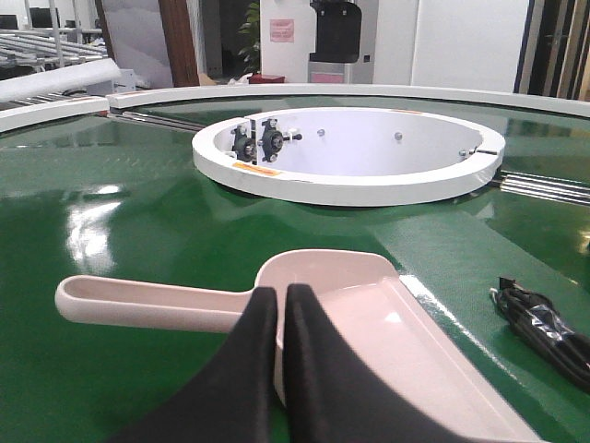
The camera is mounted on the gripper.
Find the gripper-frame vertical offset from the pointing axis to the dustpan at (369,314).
Down by 16.7 cm

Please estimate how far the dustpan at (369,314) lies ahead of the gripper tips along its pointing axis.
23.4 cm

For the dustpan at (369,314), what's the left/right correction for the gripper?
Right by 8.1 cm

